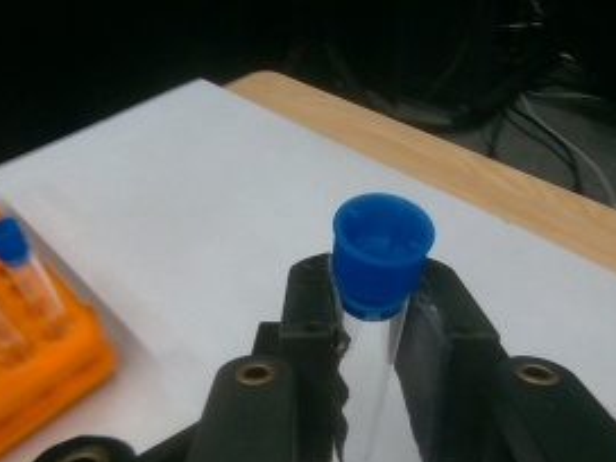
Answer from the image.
The blue-capped test tube at (3,236) and the blue cap at (383,232): distance? -> approximately 204 millimeters
Depth check: which is nearer the camera, the blue cap at (383,232) or the blue-capped test tube at (3,236)? -> the blue cap
Set the gripper width for the blue cap at (383,232): how wide is it? -> approximately 13 millimeters
Let me know the length of the blue cap at (383,232). -> approximately 19 millimeters
